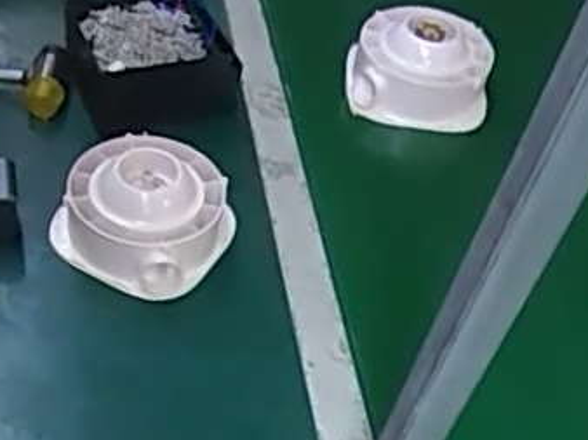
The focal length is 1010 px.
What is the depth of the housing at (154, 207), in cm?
84.4
